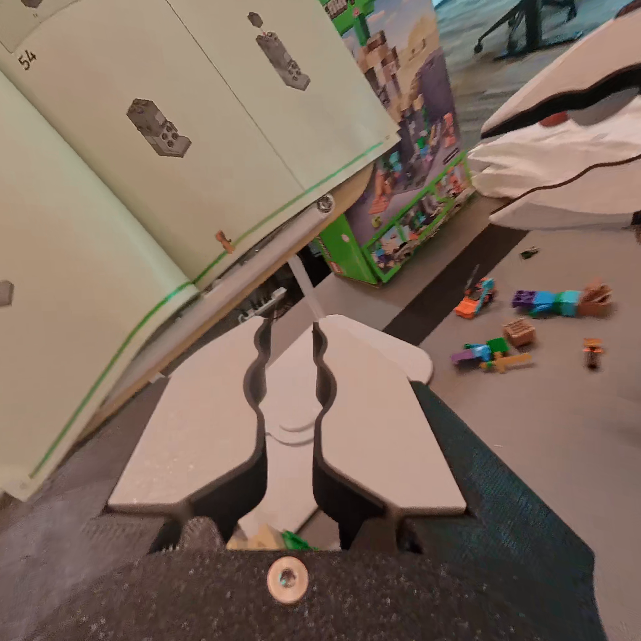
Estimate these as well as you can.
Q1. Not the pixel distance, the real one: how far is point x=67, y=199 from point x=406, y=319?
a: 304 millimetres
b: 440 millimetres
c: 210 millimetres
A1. a: 304 millimetres

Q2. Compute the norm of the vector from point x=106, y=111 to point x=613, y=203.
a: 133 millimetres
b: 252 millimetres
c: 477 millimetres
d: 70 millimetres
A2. b: 252 millimetres

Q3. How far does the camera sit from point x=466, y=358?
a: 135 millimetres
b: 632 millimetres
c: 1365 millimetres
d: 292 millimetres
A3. d: 292 millimetres

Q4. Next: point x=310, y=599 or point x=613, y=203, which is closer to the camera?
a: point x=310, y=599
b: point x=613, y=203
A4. a: point x=310, y=599

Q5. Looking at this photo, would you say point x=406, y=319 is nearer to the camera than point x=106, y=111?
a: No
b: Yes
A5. a: No

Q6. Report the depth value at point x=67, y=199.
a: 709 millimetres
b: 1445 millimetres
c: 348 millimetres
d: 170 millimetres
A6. d: 170 millimetres

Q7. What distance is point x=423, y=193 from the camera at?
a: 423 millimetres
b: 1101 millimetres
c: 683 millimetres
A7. a: 423 millimetres

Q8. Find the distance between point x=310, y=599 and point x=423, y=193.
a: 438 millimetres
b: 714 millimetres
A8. a: 438 millimetres

